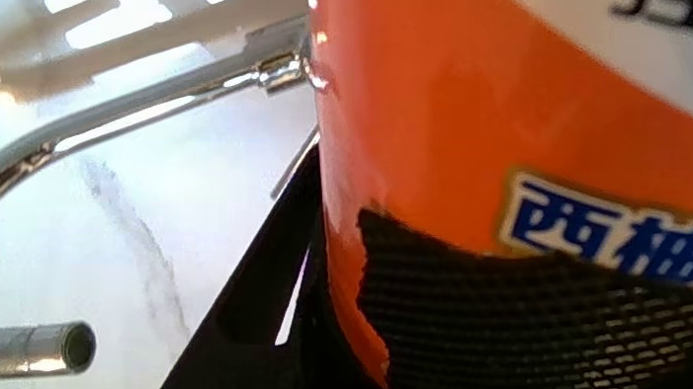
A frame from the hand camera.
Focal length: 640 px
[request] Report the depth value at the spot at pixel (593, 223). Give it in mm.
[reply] It's about 56 millimetres away.
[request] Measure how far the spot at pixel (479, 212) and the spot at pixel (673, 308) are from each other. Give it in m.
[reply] The distance is about 0.021 metres.
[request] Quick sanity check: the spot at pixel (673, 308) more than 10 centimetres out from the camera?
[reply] no
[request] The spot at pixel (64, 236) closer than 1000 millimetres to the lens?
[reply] yes
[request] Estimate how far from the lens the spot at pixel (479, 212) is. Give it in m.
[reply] It's 0.060 metres away.
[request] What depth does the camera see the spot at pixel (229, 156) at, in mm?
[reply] Maybe 571 millimetres.
